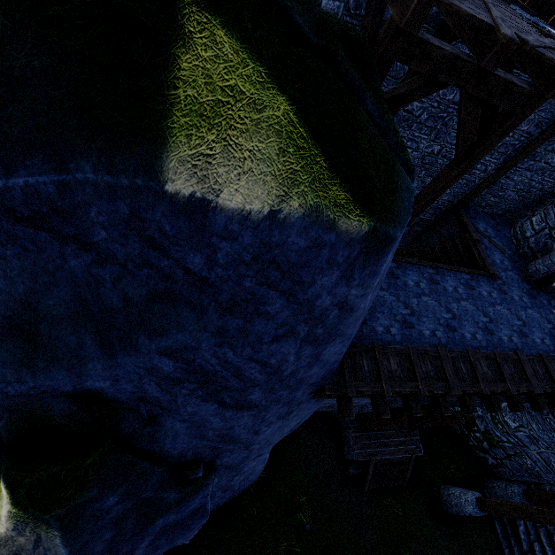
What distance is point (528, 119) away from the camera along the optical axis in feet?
27.5

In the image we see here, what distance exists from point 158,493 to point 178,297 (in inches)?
170

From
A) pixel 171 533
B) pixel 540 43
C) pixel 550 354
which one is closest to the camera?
pixel 540 43

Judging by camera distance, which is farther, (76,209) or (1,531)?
(1,531)

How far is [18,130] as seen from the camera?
2494mm

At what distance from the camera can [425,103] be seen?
7.83m

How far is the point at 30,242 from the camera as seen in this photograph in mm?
2942

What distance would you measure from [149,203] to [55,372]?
2.70 meters

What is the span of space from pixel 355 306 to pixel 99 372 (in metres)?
3.73

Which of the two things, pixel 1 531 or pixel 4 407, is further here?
pixel 1 531

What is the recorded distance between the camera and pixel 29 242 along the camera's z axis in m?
2.93

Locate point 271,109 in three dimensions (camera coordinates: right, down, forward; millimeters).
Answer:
(-61, -1599, 2715)

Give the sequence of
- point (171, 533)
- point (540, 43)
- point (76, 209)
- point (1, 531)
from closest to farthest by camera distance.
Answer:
point (76, 209), point (540, 43), point (1, 531), point (171, 533)

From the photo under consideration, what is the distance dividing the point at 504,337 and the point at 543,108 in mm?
6694

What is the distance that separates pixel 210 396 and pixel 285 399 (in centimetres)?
158

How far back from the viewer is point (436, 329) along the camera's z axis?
7727mm

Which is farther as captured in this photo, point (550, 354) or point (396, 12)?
point (550, 354)

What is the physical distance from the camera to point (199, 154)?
8.81 ft

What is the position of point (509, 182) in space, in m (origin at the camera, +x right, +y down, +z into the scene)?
(8.62, -3.51, 10.53)

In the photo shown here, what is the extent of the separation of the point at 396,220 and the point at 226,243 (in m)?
2.18

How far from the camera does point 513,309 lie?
9302 millimetres

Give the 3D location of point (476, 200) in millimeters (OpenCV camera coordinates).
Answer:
(7915, -3046, 11262)

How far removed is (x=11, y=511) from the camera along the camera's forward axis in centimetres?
386
